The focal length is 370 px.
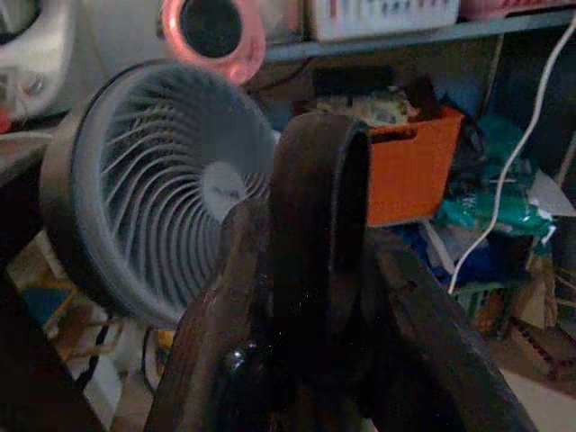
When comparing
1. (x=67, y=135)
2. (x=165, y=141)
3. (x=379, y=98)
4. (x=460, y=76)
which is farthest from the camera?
(x=460, y=76)

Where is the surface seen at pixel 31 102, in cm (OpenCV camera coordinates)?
(-42.1, -18.0, 58.0)

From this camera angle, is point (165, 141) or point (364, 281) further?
point (165, 141)

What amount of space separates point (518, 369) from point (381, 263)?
3.430 ft

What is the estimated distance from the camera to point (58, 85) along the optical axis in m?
0.596

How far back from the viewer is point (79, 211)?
0.228 metres

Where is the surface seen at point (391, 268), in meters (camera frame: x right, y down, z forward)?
(0.020, 0.011, 0.069)

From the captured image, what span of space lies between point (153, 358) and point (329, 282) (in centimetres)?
87.2

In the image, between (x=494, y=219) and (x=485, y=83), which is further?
(x=485, y=83)

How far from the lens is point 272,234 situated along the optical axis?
6.6 centimetres

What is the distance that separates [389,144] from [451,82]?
463mm

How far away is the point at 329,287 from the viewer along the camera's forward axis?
63 millimetres

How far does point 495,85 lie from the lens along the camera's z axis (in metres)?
0.927

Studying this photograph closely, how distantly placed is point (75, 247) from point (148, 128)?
0.340 feet

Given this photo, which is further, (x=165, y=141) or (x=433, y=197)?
(x=433, y=197)

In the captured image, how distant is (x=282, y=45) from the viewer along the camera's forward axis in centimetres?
54.5

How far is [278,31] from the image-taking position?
0.546 meters

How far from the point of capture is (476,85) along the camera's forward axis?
0.938 metres

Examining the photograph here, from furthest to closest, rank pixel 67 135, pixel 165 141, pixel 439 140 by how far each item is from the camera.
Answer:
pixel 439 140, pixel 165 141, pixel 67 135

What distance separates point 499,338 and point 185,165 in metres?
0.982

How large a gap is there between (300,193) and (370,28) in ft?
1.786

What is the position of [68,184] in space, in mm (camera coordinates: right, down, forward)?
(-142, -18, 230)

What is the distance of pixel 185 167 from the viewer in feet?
0.981
